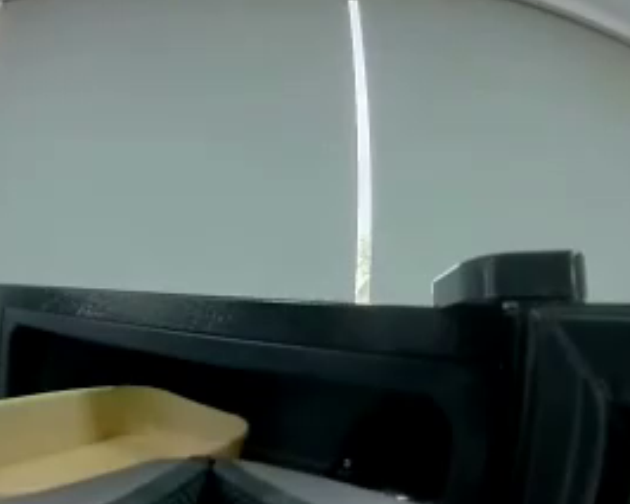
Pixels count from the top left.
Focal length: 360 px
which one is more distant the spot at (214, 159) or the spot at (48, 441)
The spot at (214, 159) is more distant.
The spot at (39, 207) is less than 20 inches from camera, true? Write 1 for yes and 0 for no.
0
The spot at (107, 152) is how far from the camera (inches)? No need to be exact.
Roughly 45 inches.
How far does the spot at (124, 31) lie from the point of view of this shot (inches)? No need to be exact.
That's 49 inches.
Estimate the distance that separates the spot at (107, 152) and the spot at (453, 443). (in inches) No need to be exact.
I'd say 54 inches.
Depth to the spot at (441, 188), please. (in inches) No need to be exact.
51 inches from the camera.
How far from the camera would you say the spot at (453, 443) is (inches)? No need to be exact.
The spot at (453, 443) sits about 5 inches away.
